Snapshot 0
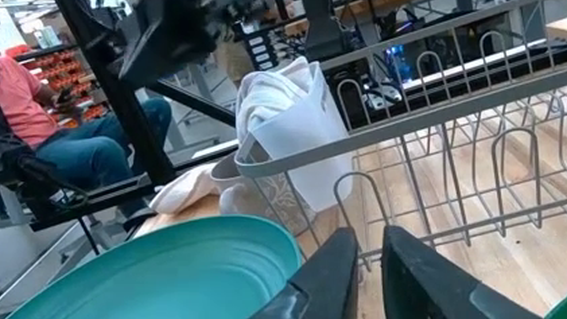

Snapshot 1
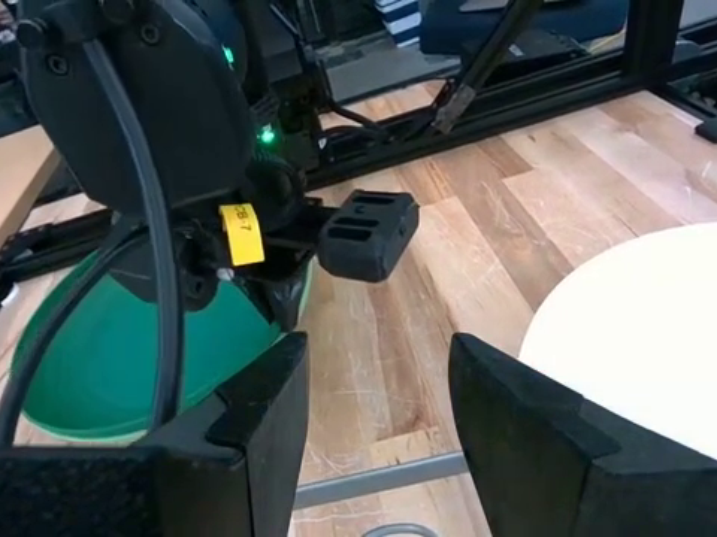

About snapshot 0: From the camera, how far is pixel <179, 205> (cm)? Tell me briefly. The distance from the camera to pixel <179, 205> is 70.7 cm.
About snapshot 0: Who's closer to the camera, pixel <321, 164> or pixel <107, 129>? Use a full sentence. Of pixel <321, 164> and pixel <107, 129>, nearest the camera position is pixel <321, 164>.
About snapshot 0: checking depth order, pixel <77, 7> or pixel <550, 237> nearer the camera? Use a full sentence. Of the two, pixel <77, 7> and pixel <550, 237>, the one nearest the camera is pixel <550, 237>.
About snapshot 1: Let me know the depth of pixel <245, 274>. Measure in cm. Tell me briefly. The photo places pixel <245, 274> at a depth of 27.2 cm.
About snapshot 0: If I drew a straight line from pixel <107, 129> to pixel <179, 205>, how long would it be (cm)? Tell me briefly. Pixel <107, 129> and pixel <179, 205> are 206.8 cm apart.
